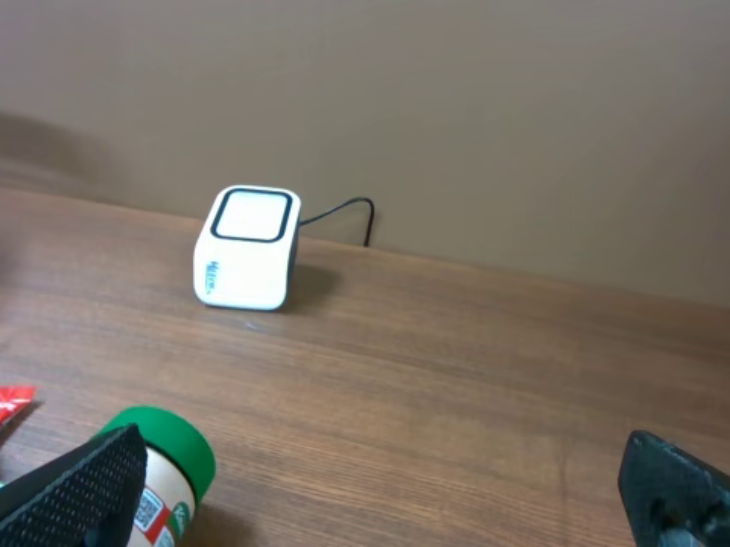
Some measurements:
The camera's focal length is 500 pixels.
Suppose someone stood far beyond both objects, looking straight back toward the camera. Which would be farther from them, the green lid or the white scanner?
the green lid
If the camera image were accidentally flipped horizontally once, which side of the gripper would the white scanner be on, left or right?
right
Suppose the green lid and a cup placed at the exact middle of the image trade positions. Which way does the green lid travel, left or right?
right
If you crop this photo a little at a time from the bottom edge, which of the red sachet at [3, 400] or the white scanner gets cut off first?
the red sachet
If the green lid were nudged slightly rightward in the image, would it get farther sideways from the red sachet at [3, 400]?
yes
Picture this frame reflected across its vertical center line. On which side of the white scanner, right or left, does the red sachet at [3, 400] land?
right
